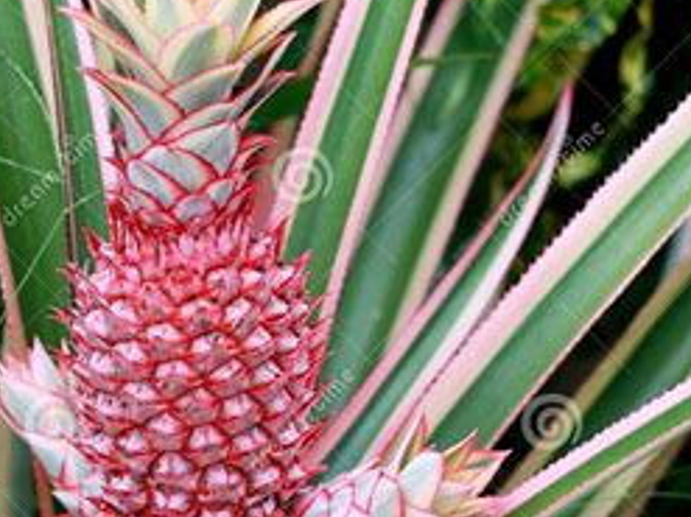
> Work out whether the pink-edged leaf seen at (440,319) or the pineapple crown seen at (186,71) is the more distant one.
pink-edged leaf
